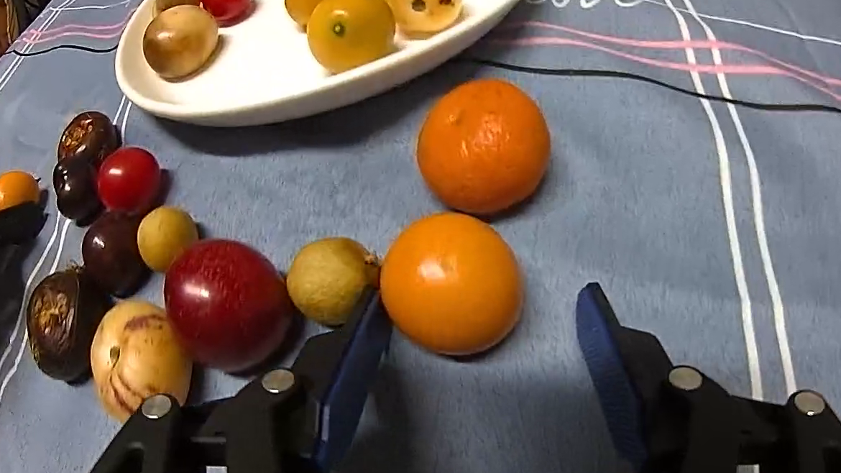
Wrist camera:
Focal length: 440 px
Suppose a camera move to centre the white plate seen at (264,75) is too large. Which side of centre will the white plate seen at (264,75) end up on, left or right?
right
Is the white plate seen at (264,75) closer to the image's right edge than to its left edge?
no
